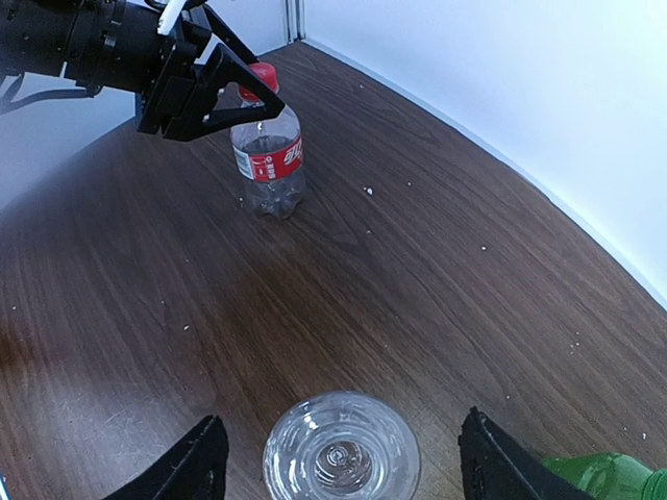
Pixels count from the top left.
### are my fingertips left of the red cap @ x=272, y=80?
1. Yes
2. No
2

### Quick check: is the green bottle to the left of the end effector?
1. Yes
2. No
2

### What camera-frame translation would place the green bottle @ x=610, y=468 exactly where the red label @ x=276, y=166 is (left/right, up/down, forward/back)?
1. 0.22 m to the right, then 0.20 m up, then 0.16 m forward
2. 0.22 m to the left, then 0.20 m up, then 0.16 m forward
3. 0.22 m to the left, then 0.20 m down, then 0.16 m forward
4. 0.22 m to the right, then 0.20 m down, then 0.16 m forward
2

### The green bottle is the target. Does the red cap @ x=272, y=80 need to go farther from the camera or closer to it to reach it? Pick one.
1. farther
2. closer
2

